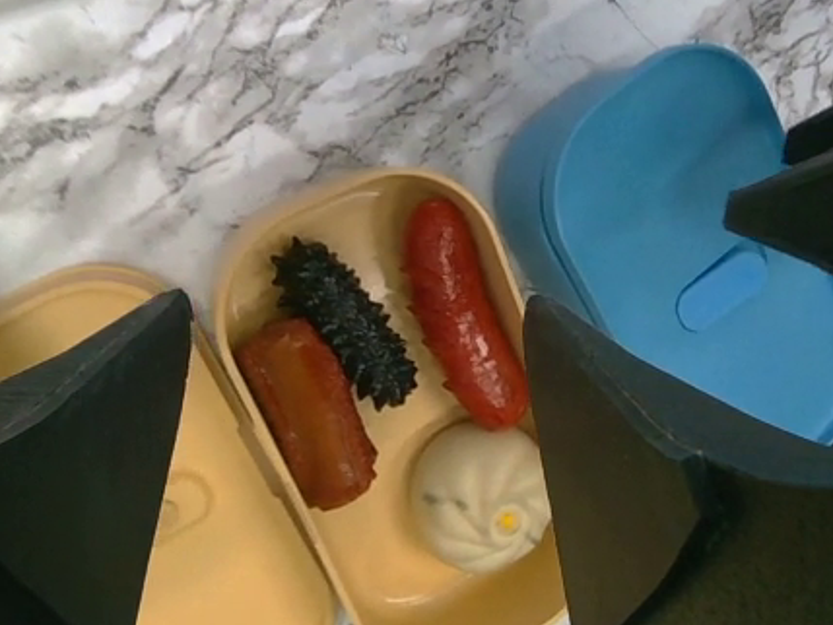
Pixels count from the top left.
> Give me the side offset to the lid at pixel (235, 592), measured from the fingertips. Report lengths in centimeters.
5.2cm to the left.
> Give me the side offset to the red sausage at pixel (451, 303), measured from the fingertips. Report lengths in centimeters.
2.9cm to the right.
> What is the remaining forward travel for the fingers to reach the red sausage at pixel (451, 303) in centimeters?
7.1cm.
> distance camera the lid at pixel (235, 592)
Report lengths in centimeters.
28.7cm.
